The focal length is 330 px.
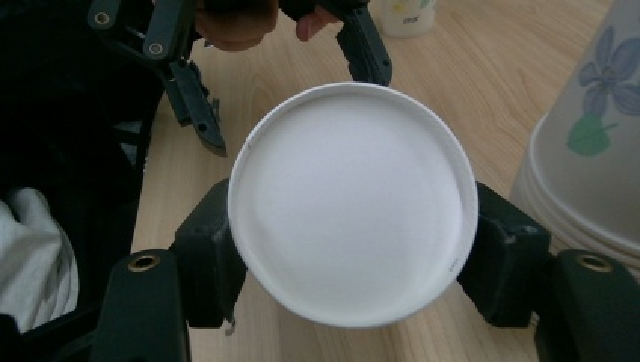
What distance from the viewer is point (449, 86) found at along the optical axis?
0.283 m

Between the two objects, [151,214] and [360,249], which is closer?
[360,249]

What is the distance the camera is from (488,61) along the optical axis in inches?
11.37

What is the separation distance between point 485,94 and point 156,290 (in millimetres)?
281

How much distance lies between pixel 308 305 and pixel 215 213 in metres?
0.030

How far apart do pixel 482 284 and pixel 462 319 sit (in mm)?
115

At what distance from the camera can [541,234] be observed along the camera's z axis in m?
0.069

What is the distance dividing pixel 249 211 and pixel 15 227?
0.955 ft

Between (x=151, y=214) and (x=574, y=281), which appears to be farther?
(x=151, y=214)

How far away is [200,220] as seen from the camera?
7.5 cm

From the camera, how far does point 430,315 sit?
0.593 feet

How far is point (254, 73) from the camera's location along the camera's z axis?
374mm

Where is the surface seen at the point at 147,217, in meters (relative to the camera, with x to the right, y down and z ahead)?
(-0.149, 0.031, 0.285)

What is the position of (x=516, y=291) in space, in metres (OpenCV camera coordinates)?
(0.044, 0.024, 0.072)

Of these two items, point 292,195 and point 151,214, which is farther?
point 151,214

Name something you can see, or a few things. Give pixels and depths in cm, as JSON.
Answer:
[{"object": "cup", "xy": [355, 204], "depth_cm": 7.8}]

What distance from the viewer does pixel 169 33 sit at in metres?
0.132

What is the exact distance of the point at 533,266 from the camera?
70 mm
